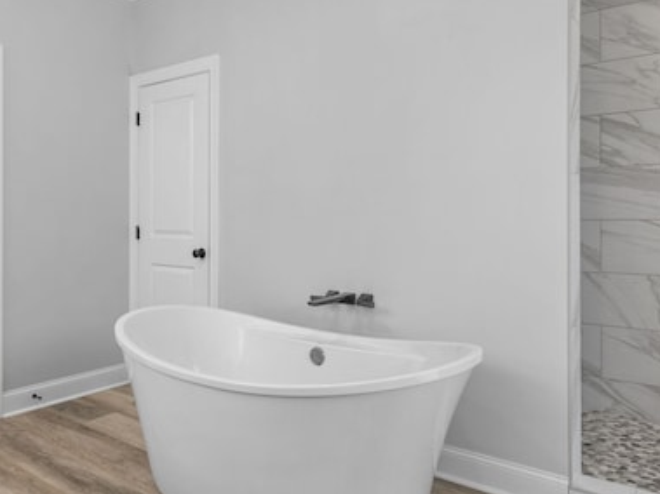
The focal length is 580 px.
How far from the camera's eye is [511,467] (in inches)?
94.3

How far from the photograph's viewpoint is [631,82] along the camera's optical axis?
3.18 metres

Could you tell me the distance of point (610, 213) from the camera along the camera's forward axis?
3.25 meters

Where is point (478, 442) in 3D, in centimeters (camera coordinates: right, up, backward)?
(61, -81, -248)

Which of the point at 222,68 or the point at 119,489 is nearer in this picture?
the point at 119,489

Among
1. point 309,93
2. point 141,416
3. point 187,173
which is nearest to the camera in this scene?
point 141,416

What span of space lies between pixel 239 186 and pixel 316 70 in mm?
790

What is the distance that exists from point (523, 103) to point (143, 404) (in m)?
1.88

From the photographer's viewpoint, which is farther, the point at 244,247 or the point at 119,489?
the point at 244,247

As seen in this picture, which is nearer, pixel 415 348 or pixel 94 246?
pixel 415 348

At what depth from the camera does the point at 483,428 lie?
247 cm

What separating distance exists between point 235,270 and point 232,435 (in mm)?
1480

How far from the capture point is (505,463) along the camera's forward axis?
2.41 m

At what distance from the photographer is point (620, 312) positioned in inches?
128

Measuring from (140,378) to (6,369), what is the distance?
59.2 inches

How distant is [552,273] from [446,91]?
872 millimetres

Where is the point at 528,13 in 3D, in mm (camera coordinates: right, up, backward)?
(773, 918, -2276)

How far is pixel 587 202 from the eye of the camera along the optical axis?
332 centimetres

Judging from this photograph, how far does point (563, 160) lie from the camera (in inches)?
87.5

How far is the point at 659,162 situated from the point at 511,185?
1270 mm

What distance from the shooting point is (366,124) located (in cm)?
273

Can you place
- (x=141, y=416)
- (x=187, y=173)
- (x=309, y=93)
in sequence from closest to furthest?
(x=141, y=416) < (x=309, y=93) < (x=187, y=173)

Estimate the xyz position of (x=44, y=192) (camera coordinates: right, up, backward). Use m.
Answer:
(-1.68, 0.32, -3.34)
